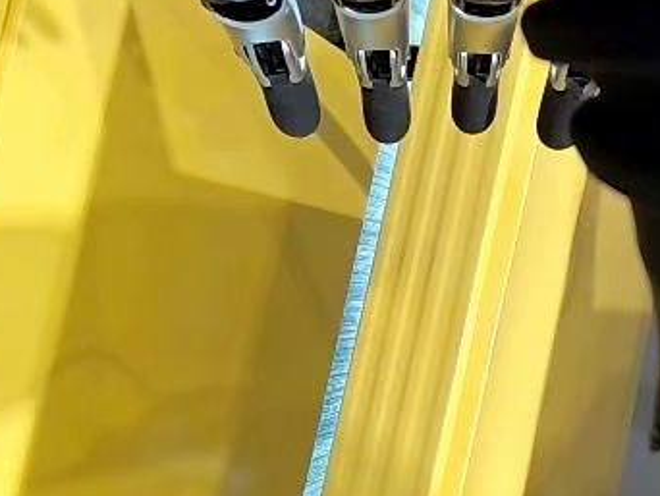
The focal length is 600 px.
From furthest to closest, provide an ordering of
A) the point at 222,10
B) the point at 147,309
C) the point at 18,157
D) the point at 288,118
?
the point at 147,309, the point at 18,157, the point at 288,118, the point at 222,10

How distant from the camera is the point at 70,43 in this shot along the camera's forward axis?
37.4cm

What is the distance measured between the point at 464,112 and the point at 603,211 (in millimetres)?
166

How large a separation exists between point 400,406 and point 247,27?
0.109 meters

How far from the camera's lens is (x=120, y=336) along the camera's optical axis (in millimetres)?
407

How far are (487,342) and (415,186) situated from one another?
0.052 m

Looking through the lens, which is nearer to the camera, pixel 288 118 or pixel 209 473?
pixel 288 118

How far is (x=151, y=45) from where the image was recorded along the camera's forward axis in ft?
1.359

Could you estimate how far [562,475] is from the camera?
0.291 m

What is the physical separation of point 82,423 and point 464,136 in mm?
318

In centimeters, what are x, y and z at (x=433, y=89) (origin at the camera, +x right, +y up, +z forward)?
(3.2, 4.9, 18.6)

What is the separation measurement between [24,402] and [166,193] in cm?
15.0

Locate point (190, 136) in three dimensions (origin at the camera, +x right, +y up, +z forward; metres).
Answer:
(-0.094, 0.077, 0.439)

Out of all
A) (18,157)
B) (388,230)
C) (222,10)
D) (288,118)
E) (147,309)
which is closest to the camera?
(222,10)

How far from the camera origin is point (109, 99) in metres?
0.392

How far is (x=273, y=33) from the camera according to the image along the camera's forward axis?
13.1 cm

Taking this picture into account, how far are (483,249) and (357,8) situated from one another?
75mm

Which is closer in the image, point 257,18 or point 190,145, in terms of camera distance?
point 257,18

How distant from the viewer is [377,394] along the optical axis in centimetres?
17.9

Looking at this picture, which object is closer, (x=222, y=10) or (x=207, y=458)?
(x=222, y=10)

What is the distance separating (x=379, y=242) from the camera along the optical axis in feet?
0.616

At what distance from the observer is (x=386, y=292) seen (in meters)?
0.183

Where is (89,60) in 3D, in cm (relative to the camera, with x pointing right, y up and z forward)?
(-13.8, 10.9, 38.3)
